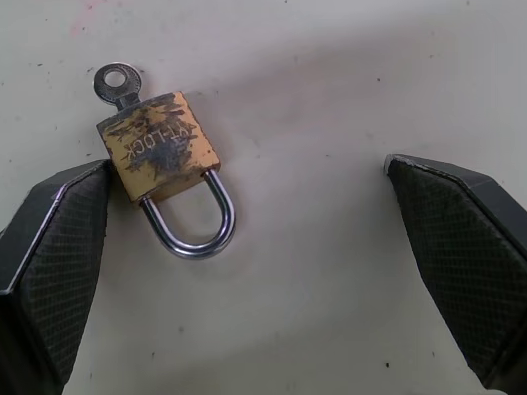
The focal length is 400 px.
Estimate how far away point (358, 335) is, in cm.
8.8
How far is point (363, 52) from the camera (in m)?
0.114
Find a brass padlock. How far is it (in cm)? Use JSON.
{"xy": [161, 150], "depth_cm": 9.4}
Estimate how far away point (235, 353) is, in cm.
8.9
